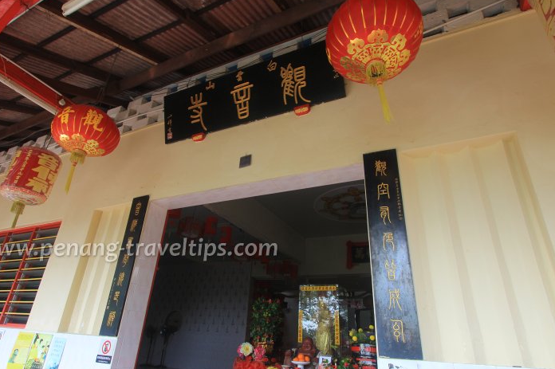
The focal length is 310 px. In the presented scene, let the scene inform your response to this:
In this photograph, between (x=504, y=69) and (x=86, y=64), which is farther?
(x=86, y=64)

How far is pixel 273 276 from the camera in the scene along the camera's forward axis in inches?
293

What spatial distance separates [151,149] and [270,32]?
5.79 feet

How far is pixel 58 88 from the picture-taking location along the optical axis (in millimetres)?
3531

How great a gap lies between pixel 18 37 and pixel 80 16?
84cm

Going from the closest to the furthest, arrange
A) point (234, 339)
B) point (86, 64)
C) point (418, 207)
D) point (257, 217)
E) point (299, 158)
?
point (418, 207) < point (299, 158) < point (86, 64) < point (257, 217) < point (234, 339)

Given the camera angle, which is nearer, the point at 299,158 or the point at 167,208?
the point at 299,158

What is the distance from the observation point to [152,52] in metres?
3.32

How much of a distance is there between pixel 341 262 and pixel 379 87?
5869 millimetres

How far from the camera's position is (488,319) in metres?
1.62

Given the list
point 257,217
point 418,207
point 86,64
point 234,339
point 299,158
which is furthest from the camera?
point 234,339

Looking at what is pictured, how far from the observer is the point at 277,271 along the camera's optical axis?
22.6 feet

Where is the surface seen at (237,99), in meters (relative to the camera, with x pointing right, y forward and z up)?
(-0.38, 2.97, 0.81)

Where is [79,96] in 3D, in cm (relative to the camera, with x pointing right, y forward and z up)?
(-236, 370, 105)

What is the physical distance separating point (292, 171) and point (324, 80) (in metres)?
0.79

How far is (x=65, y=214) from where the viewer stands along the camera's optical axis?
3.65m

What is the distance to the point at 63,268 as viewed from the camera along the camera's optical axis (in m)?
3.26

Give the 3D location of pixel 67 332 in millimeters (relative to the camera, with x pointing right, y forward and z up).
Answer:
(-1988, 2893, -1403)

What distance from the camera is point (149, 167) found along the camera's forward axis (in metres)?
3.35

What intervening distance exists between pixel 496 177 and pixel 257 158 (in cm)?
171

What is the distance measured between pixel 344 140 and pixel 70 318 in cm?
311

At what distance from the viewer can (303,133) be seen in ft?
8.40
